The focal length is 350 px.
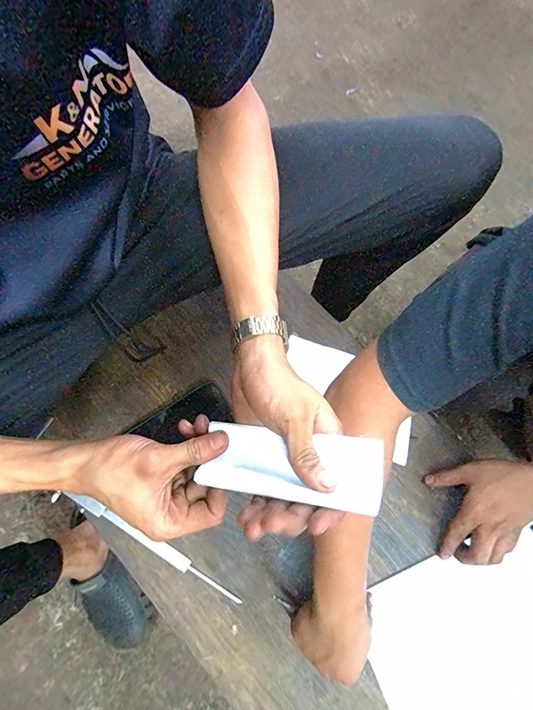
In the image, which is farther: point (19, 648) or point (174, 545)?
point (19, 648)

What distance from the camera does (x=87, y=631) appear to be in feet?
2.27

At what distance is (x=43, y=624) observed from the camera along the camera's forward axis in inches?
27.27

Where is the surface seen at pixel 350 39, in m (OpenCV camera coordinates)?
(0.248, -0.932, 1.036)

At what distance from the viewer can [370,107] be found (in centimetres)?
97.4

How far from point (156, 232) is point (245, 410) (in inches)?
11.39

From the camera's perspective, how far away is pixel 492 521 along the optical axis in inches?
16.76

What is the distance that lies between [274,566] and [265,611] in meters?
0.05

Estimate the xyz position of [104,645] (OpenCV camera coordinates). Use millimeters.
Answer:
(-317, 569, 686)

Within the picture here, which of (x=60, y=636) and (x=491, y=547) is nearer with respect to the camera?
(x=491, y=547)

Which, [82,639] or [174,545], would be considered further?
[82,639]

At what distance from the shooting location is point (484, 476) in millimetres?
434

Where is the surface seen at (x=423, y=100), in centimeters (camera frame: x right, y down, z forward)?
(43.8, -71.3, 98.1)

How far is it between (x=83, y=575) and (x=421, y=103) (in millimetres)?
1376

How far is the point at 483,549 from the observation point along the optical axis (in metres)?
0.43

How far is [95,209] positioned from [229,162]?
0.663 feet

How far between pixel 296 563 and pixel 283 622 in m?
0.07

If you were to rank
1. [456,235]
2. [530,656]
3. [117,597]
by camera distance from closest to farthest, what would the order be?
[530,656] < [117,597] < [456,235]

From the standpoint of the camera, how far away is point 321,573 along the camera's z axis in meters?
0.35

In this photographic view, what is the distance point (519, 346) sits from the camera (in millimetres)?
426

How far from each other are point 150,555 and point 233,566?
11.1 cm

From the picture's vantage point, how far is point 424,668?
0.46 m

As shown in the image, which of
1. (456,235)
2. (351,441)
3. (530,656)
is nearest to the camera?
(351,441)
